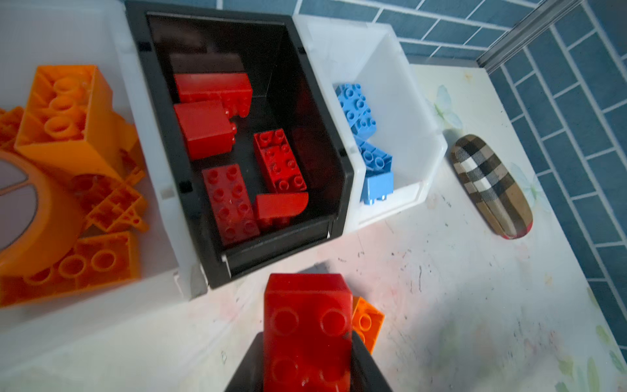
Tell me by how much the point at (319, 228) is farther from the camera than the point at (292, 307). about 11.7cm
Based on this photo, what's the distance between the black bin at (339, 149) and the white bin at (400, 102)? about 12.4cm
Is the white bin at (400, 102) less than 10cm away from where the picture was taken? nope
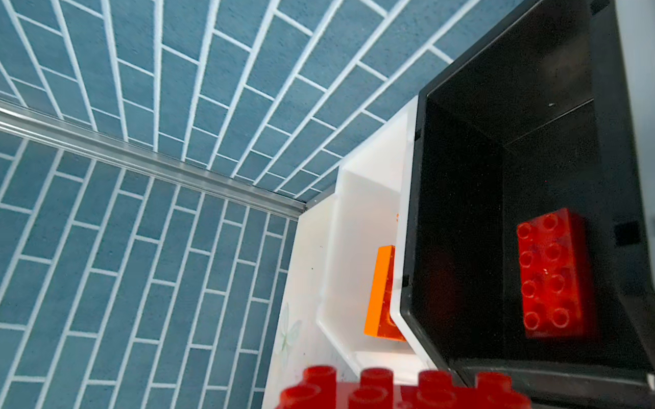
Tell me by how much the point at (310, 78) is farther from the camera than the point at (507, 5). about 13.5cm
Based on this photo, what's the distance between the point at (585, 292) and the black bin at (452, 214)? about 8.3cm
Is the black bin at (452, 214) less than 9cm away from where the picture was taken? nope
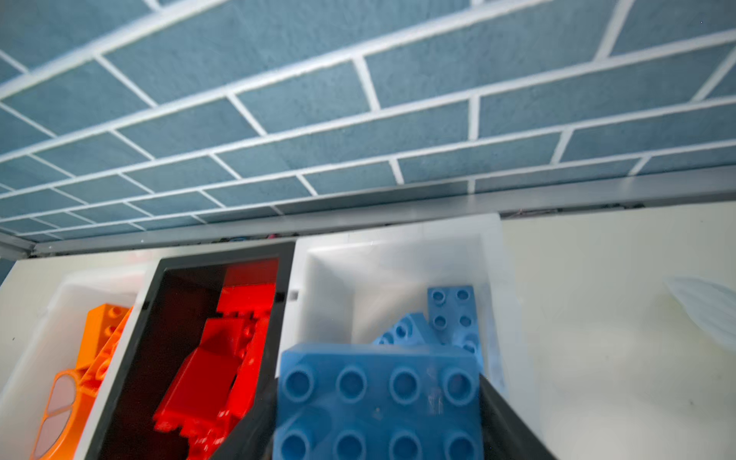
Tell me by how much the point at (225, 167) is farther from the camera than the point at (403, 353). about 17.2cm
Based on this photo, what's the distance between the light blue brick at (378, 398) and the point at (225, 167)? about 24.5cm
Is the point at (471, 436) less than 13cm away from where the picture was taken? yep
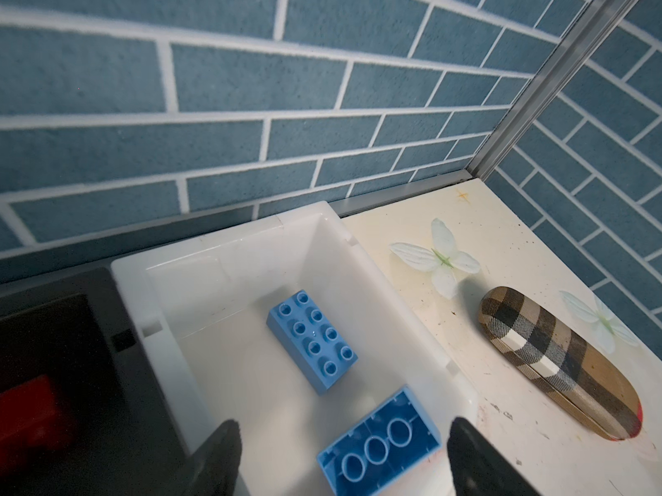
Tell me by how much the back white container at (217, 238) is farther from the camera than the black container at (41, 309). about 3.9cm
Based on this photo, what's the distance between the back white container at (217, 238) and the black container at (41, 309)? about 6.8cm
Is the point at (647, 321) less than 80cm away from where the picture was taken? yep
